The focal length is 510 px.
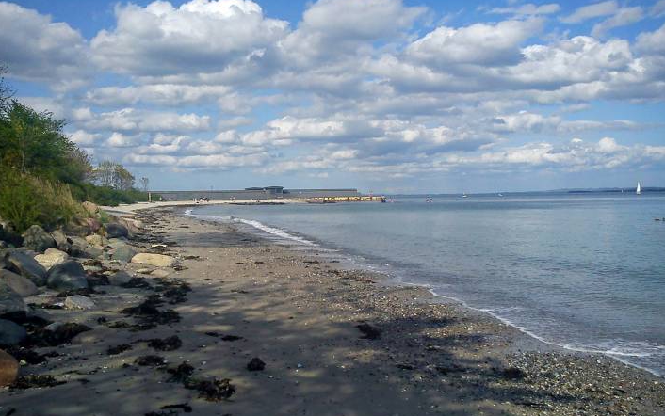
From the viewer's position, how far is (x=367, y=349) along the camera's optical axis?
11018 mm

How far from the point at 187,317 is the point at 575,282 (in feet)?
56.1

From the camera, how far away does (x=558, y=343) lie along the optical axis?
41.2 ft

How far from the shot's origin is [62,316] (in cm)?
1156

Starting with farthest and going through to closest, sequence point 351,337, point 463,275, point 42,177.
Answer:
1. point 42,177
2. point 463,275
3. point 351,337

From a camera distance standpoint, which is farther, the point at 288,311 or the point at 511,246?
the point at 511,246

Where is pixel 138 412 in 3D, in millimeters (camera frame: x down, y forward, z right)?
(2797, 6924, -2641)

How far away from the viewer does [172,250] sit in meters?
29.1

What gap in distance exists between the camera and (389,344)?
1155 cm

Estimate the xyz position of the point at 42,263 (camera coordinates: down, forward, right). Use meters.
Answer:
(1.96, 18.05, -10.27)

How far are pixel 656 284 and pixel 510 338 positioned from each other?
12.8 meters

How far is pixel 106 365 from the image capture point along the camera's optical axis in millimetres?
8710

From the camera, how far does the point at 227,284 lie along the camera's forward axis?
60.8 feet

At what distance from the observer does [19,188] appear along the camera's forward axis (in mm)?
24236

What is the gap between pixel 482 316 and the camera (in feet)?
49.5

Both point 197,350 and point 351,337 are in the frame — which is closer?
point 197,350

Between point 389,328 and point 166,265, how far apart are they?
12.6 meters

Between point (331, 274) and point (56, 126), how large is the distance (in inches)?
1375

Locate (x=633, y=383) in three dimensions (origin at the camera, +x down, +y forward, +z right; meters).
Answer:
(3.32, 9.55, 5.68)

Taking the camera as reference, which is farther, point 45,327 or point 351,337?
point 351,337

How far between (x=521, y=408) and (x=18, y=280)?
12625 mm

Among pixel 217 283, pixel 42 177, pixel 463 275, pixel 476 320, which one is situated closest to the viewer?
pixel 476 320

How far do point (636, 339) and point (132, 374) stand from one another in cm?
1220
